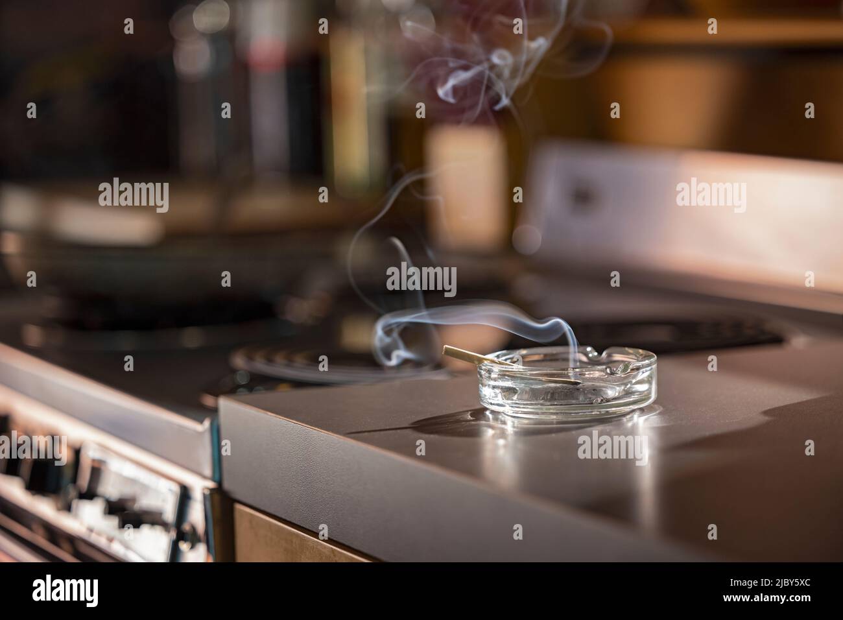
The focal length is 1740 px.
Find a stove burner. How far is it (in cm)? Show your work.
Location: (331, 360)
Edge pixels: (230, 358), (449, 375)
Size in pixels = sqrt((449 - 230)^2 + (375 - 358)^2) = 220 px
Physical size: about 16.2 cm
Distance from the camera = focal length * physical size / size in pixels = 1740 * 16.2 / 220 = 128.1 cm
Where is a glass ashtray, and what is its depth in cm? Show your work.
Location: (568, 382)
Edge pixels: (480, 384), (654, 381)
Size in pixels = sqrt((654 - 480)^2 + (384 - 381)^2) = 174 px
Physical size: about 10.1 cm
Distance from the camera = focal length * physical size / size in pixels = 1740 * 10.1 / 174 = 101.0 cm
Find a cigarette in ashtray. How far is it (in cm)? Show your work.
Location: (489, 359)
Edge pixels: (441, 349), (580, 383)
Size in pixels = sqrt((580 - 441)^2 + (383 - 349)^2) = 143 px
Physical size: about 8.6 cm
Distance from the camera = focal length * physical size / size in pixels = 1740 * 8.6 / 143 = 104.6 cm
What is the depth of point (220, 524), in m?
1.133
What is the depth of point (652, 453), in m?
0.939
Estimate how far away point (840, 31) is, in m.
1.570
